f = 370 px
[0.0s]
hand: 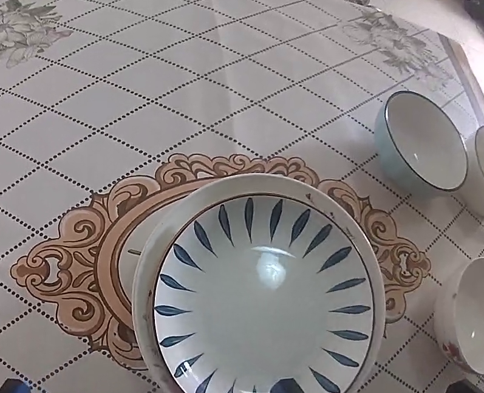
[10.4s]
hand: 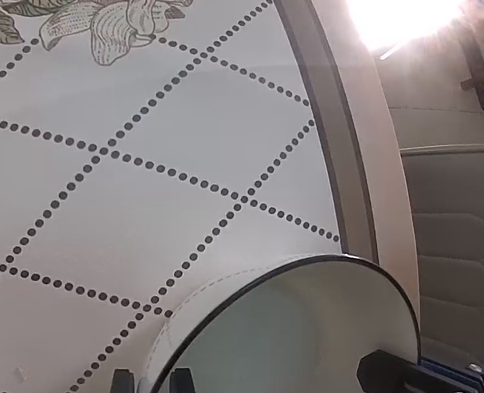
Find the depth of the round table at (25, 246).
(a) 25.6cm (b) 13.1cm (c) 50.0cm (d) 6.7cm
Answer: b
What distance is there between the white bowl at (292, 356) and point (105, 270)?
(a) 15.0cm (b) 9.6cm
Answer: b
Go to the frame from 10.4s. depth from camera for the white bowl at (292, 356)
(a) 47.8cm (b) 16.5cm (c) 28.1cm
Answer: b
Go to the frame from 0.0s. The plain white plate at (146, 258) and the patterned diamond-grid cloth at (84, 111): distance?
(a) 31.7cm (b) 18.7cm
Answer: b
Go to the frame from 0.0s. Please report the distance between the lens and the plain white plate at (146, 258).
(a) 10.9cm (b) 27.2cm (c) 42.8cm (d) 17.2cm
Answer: b
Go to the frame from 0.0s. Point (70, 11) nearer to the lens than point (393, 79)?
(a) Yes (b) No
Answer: a
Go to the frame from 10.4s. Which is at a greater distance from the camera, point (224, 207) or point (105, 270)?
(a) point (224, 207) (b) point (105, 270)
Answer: a
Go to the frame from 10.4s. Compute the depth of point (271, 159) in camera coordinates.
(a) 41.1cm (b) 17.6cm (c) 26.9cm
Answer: b
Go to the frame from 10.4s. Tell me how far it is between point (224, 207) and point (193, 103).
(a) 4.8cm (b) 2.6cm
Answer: a
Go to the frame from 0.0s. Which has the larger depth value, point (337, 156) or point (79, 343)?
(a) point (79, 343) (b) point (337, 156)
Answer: b
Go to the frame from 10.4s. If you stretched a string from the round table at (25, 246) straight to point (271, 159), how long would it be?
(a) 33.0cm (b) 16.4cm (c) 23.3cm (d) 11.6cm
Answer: d
